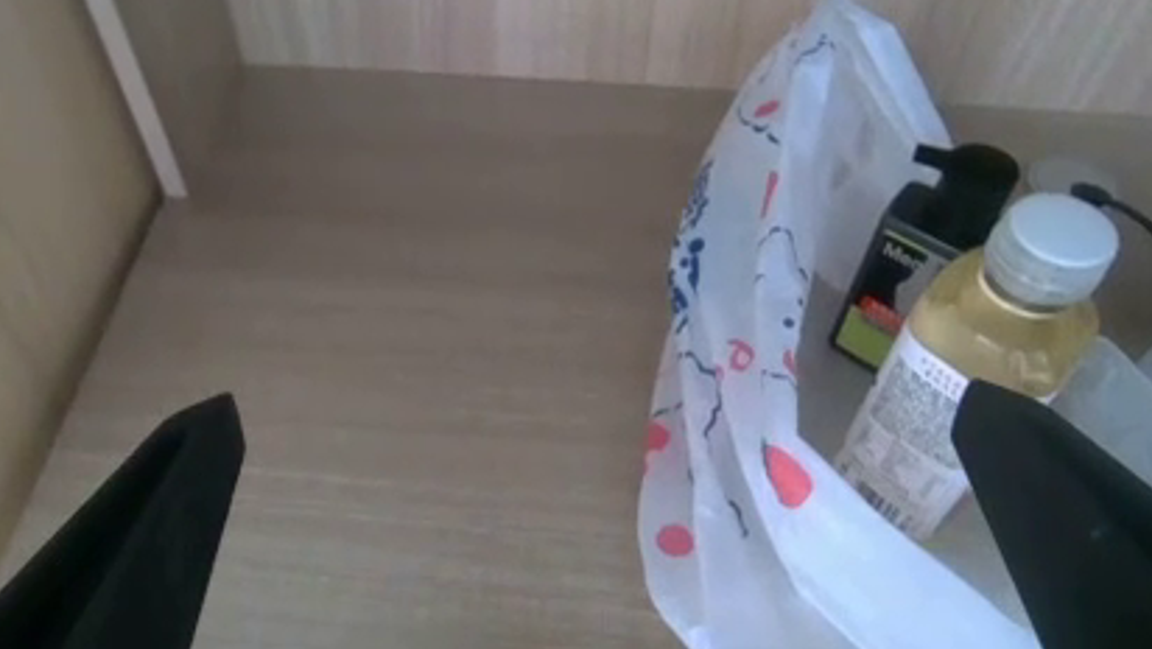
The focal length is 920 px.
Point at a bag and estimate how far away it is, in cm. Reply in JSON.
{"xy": [823, 614], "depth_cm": 37.5}
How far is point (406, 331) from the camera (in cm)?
52.2
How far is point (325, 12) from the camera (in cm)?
61.7
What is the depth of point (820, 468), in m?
0.344
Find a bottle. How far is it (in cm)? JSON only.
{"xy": [940, 216], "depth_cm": 42.1}
